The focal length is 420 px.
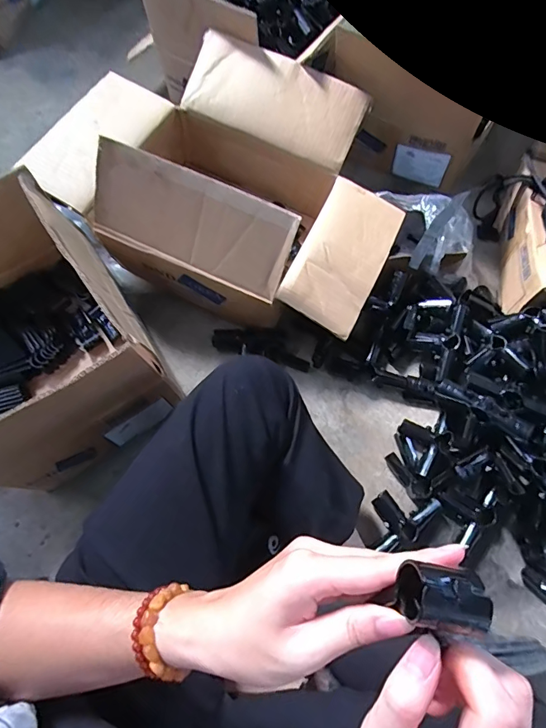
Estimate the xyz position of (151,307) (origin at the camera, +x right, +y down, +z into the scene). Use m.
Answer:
(-0.229, -0.106, 0.800)

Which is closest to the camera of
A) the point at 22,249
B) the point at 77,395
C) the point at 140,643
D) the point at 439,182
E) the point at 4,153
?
the point at 140,643

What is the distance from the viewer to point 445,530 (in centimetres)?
63.5

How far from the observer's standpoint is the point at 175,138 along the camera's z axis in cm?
80.2

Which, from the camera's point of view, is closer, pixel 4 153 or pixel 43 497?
pixel 43 497

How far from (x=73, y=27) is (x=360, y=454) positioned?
1.41 meters

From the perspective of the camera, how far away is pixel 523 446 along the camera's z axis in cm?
59.8

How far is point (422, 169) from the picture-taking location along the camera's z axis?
0.85 metres

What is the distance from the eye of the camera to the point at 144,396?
0.61 meters

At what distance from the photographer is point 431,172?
2.786 ft

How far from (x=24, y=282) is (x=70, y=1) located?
1.06 meters

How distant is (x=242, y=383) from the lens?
0.50 meters

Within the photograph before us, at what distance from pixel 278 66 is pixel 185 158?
243mm

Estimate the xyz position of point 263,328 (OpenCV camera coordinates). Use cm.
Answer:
(-1.6, -6.3, 75.0)

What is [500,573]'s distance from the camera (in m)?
0.62

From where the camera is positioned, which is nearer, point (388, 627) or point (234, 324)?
point (388, 627)

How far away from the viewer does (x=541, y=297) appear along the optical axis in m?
0.66

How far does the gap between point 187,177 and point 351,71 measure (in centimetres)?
40.4

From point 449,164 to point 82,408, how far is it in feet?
2.58

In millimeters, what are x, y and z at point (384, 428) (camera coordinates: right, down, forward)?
(185, 107, 705)

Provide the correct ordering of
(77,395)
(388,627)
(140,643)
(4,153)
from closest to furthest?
(388,627) < (140,643) < (77,395) < (4,153)

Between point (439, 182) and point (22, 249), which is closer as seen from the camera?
point (22, 249)

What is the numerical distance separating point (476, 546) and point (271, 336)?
1.482 feet
